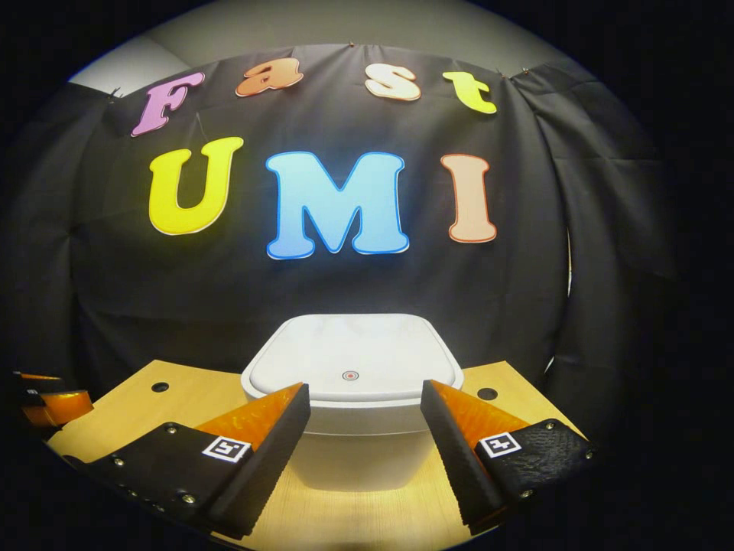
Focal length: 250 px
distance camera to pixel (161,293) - 50.5 cm
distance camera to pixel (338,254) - 57.7 cm
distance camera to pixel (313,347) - 25.3 cm
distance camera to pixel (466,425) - 8.5 cm
